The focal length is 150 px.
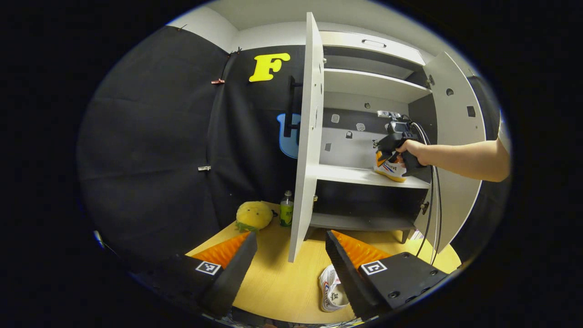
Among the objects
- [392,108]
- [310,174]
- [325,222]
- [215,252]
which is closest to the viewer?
[215,252]

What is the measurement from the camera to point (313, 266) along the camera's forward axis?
38.2 cm

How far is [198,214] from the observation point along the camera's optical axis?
0.781 m

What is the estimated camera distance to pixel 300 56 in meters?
0.750

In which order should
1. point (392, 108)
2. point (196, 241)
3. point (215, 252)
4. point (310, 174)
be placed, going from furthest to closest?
point (196, 241) > point (392, 108) > point (310, 174) > point (215, 252)

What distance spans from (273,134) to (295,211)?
70.5 cm

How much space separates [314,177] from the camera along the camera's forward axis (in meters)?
0.371

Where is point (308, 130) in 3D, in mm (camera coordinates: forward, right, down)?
(216, 27, -60)

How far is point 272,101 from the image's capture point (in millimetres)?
837

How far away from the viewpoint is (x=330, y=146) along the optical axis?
0.719 meters

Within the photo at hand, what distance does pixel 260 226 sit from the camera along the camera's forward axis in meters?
0.576

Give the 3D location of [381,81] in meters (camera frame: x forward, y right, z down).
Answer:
(0.419, 0.379, -0.398)

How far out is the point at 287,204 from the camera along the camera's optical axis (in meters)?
0.604

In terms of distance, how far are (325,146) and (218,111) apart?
0.772 m

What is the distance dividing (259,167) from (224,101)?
610mm

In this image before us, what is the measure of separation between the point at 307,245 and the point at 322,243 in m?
0.064

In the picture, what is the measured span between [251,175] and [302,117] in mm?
793

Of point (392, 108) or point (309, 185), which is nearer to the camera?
point (309, 185)

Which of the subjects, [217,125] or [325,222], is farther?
[217,125]

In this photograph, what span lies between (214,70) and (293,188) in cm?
114.0

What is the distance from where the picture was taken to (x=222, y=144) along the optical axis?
905 millimetres

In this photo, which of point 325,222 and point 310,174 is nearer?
point 310,174

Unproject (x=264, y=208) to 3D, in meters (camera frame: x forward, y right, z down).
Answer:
(0.629, -0.121, 0.221)
